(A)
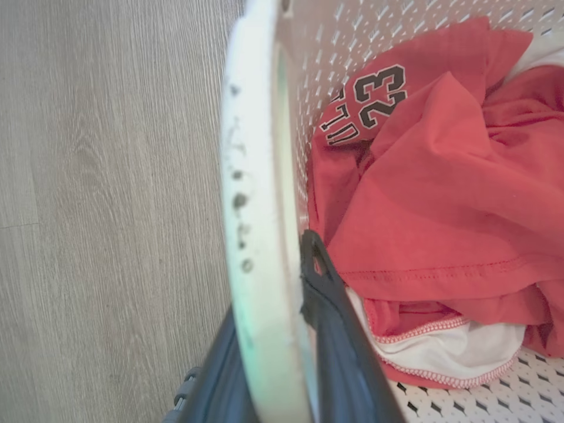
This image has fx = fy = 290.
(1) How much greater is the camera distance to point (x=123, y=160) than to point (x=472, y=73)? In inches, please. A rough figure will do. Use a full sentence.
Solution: From the viewpoint, point (x=123, y=160) is farther than point (x=472, y=73) by approximately 8in.
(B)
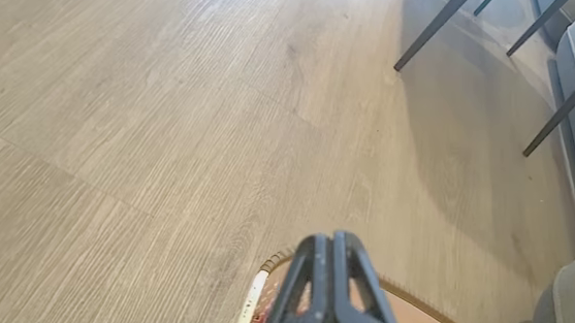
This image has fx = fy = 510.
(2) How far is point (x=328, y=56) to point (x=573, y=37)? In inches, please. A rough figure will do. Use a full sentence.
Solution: A string stretched from point (x=328, y=56) to point (x=573, y=37) would measure 41in.
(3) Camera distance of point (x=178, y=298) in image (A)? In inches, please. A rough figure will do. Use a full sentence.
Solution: Looking through the camera, point (x=178, y=298) in image (A) is about 15in away.
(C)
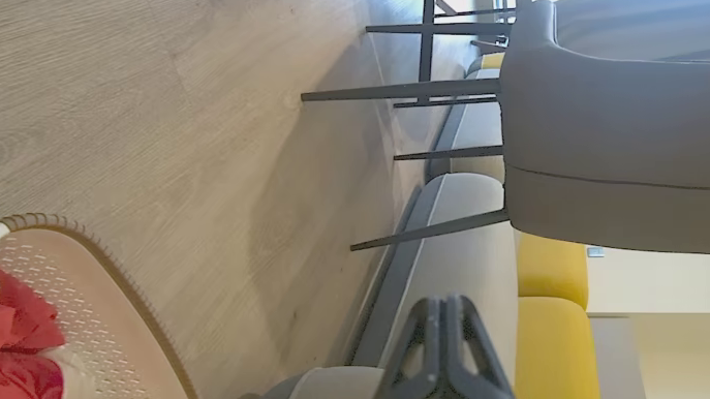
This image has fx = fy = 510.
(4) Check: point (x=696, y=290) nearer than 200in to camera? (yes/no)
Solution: yes
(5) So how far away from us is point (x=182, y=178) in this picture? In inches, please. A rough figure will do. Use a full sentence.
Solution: In this image, the depth of point (x=182, y=178) is roughly 30in.
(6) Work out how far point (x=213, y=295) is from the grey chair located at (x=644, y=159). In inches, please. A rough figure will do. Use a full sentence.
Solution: Between point (x=213, y=295) and the grey chair located at (x=644, y=159), the distance is 32in.
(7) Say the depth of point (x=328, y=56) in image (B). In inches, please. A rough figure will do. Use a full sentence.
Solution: Along the camera's viewing axis, point (x=328, y=56) in image (B) is 40in out.
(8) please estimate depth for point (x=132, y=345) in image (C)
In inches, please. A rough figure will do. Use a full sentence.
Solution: The range from the camera to point (x=132, y=345) in image (C) is 19in.
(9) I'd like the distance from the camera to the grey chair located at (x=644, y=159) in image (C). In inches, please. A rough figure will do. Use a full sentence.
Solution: From where the picture was taken, the grey chair located at (x=644, y=159) in image (C) is about 35in away.
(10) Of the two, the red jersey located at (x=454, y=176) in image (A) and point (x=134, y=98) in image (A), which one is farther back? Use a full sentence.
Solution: Seen from the camera, of the red jersey located at (x=454, y=176) in image (A) and point (x=134, y=98) in image (A) the further one is point (x=134, y=98) in image (A).
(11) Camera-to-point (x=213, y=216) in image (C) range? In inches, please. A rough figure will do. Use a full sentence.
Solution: The depth of point (x=213, y=216) in image (C) is 32in.
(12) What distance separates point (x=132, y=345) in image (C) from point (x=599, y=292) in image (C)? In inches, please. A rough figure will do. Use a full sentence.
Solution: The distance from point (x=132, y=345) in image (C) to point (x=599, y=292) in image (C) is 117in.
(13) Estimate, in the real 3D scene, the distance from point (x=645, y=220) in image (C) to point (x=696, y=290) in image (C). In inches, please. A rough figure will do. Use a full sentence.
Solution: distance from point (x=645, y=220) in image (C) to point (x=696, y=290) in image (C) is roughly 92in
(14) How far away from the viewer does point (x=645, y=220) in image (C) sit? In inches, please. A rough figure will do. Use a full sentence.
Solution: Point (x=645, y=220) in image (C) is at a depth of 38in.
